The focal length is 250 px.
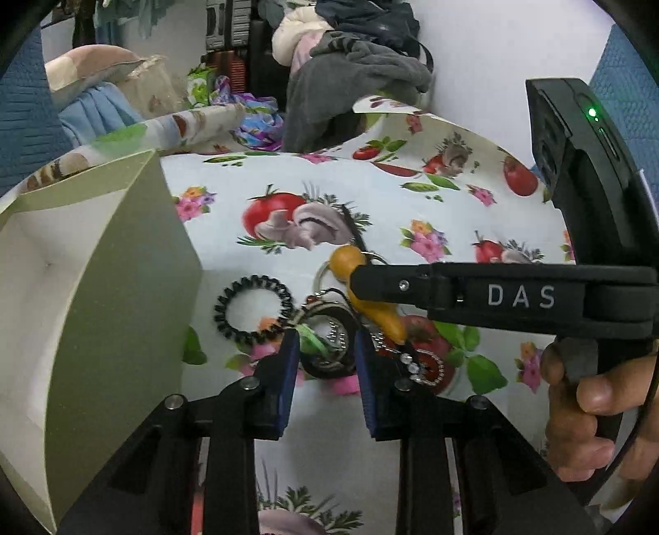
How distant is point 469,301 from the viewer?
0.06 m

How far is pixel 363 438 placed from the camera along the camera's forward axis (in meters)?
0.13

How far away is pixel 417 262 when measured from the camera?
22.4cm

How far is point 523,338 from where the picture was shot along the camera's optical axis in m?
0.20

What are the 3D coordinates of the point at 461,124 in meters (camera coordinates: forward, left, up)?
(0.569, -0.390, 0.427)

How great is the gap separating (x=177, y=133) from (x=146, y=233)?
32.0cm

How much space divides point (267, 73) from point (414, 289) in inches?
56.71

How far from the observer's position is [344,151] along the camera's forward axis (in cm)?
56.4

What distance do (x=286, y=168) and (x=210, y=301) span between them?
6.84 inches

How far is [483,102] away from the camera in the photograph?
45.2cm

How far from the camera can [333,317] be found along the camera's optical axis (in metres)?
0.16

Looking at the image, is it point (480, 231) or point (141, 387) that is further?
point (480, 231)

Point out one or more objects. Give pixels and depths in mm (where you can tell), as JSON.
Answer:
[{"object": "dark ring", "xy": [329, 362]}, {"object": "black coil hair tie", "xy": [253, 315]}, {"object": "pale green open box", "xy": [123, 288], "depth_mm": 79}]

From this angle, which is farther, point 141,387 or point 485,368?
point 485,368

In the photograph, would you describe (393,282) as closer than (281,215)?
Yes

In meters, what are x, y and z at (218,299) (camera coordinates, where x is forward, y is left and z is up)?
(0.166, 0.076, -0.019)

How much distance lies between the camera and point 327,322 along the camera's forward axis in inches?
6.31

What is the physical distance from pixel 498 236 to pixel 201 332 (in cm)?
33.8
